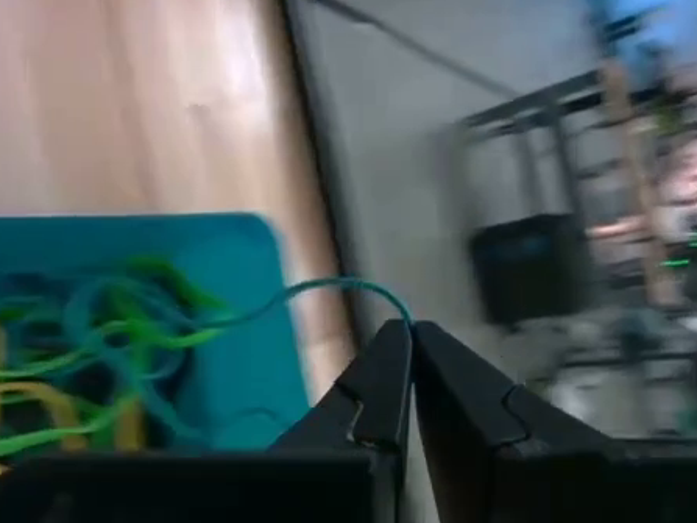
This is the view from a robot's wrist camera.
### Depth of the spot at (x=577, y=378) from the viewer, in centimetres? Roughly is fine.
Approximately 327 centimetres.

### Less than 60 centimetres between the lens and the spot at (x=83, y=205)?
Yes.

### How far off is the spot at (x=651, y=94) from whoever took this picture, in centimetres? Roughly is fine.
I'd estimate 271 centimetres.

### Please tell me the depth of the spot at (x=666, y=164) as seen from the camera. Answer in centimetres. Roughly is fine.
Roughly 285 centimetres.

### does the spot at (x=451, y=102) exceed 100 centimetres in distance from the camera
Yes.

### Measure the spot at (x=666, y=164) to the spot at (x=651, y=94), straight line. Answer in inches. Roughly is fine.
About 17 inches apart.

